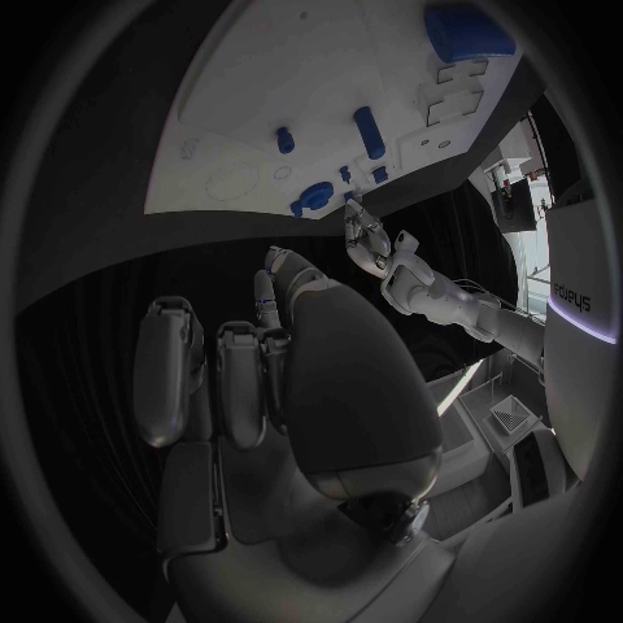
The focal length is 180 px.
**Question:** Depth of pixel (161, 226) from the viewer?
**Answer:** Pixel (161, 226) lies at roughly 16.5 centimeters from the camera.

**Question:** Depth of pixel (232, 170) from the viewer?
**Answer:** Pixel (232, 170) lies at roughly 14.7 centimeters from the camera.

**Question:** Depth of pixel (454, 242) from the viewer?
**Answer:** Pixel (454, 242) lies at roughly 107.5 centimeters from the camera.

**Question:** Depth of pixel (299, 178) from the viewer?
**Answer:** Pixel (299, 178) lies at roughly 21.5 centimeters from the camera.

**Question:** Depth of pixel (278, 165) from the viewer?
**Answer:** Pixel (278, 165) lies at roughly 17.2 centimeters from the camera.

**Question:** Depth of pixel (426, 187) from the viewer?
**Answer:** Pixel (426, 187) lies at roughly 43.2 centimeters from the camera.

